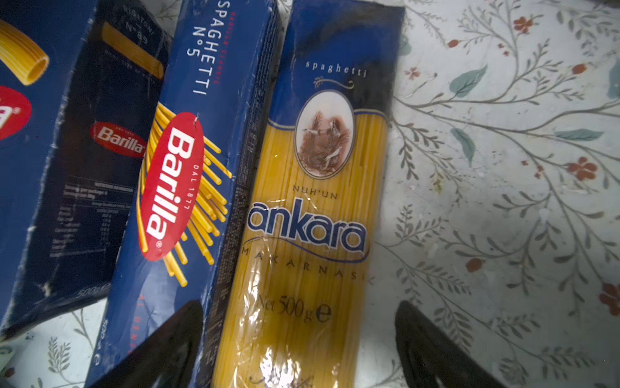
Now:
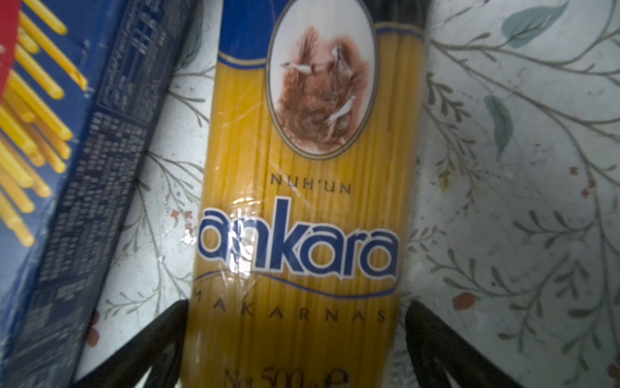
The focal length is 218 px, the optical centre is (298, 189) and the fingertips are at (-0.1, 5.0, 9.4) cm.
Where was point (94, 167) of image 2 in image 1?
[235, 217]
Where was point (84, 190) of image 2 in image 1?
[231, 230]
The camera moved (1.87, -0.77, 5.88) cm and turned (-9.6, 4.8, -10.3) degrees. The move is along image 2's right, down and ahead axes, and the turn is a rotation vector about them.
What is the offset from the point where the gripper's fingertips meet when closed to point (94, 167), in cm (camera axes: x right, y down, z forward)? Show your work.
Match in image 1: (235, 217)
Lens distortion: small
With the camera's turn undone = (235, 217) rotated by (9.6, -4.8, 10.3) degrees = (214, 167)
Parallax in x = 214 - 94 = 120 px
Pixels from centre = 214 - 298 = -84 px
Depth = (focal length × move right - pixels from centre × move ahead) / parallax = (218 × 1.87 - (-84) × 5.88) / 120 = (407.66 - (-493.92)) / 120 = 901.58 / 120 = 7.5 cm
Right of the camera = (x - centre x) × depth / focal length = (94 - 298) × 7.5 / 218 = -7.0 cm
Down from the camera = (y - centre y) × depth / focal length = (167 - 189) × 7.5 / 218 = -0.8 cm
Offset = (right, down, depth) - fingertips = (-7.0, -0.8, 7.5) - (-0.1, 5.0, 9.4) = (-6.9, -5.8, -1.9) cm
Would the fingertips close on that exact spot? no
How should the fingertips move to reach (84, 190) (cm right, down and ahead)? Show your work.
Match in image 1: (231, 230)
Lens distortion: small
With the camera's turn undone = (231, 230) rotated by (9.6, -4.8, 10.3) degrees = (208, 179)
Parallax in x = 208 - 84 = 124 px
Pixels from centre = 208 - 298 = -90 px
Depth = (focal length × move right - pixels from centre × move ahead) / parallax = (218 × 1.87 - (-90) × 5.88) / 124 = (407.66 - (-529.2)) / 124 = 936.86 / 124 = 7.6 cm
Right of the camera = (x - centre x) × depth / focal length = (84 - 298) × 7.6 / 218 = -7.5 cm
Down from the camera = (y - centre y) × depth / focal length = (190 - 189) × 7.6 / 218 = 0.0 cm
Offset = (right, down, depth) - fingertips = (-7.5, 0.0, 7.6) - (-0.1, 5.0, 9.4) = (-7.4, -5.0, -1.8) cm
Would the fingertips close on that exact spot? no
